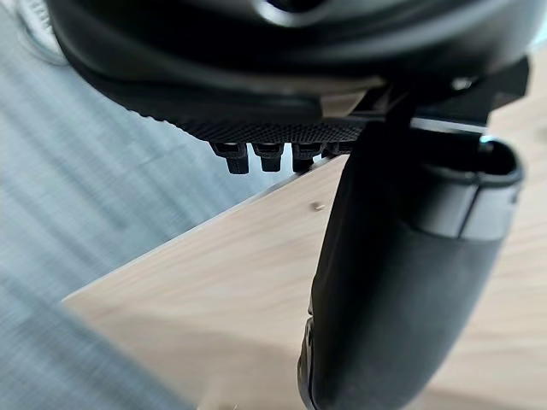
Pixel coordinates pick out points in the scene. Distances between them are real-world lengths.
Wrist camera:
Tell me the distance between the spot at [75, 270] and the spot at [65, 272]. No need to be exact.
around 2 centimeters
Say whether the spot at [104, 45] is located less than 1.9 centimeters from the camera that shot this. (Y/N)
N
does the spot at [347, 301] sit closer to the lens than the spot at [75, 270] does
(Y/N)
Y
How far apart are the spot at [522, 187] and the spot at [104, 45] in real space, point to point? No need to be exact.
around 27 centimeters
Which is at a greater distance from the camera, the spot at [65, 272] or the spot at [522, 187]?
the spot at [65, 272]
Give me the depth of the spot at [61, 112]. No need to be exact.
around 65 centimeters
Find the distance between the spot at [20, 337] and the camera. No need to be exact.
around 49 centimeters
